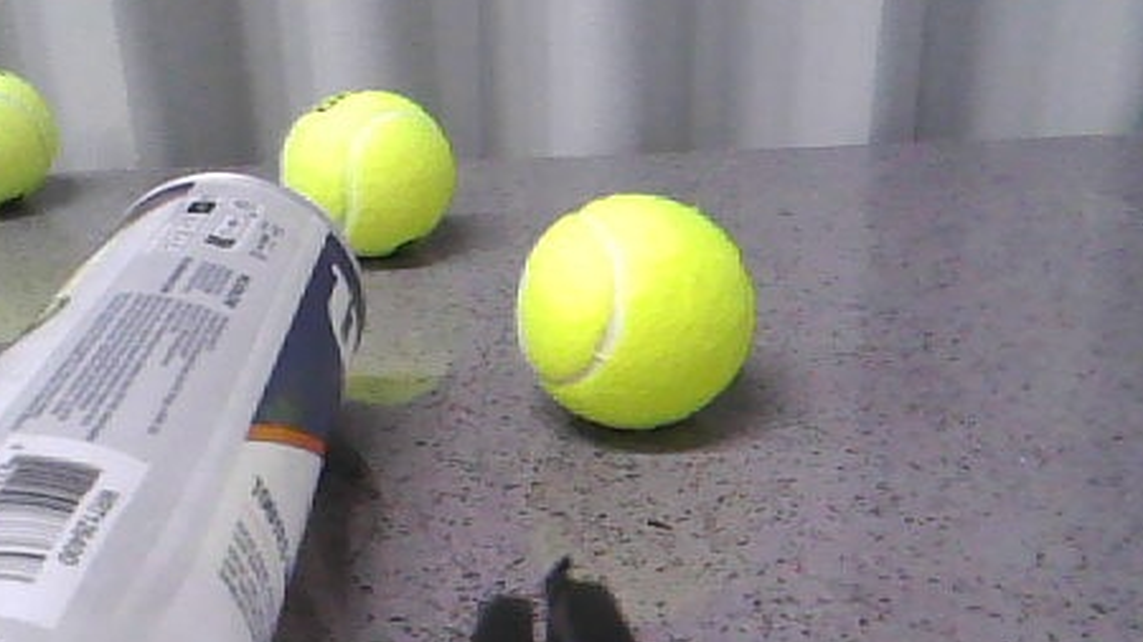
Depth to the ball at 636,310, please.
32.8 cm
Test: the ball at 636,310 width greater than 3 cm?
yes
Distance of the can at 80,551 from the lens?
18.7 cm
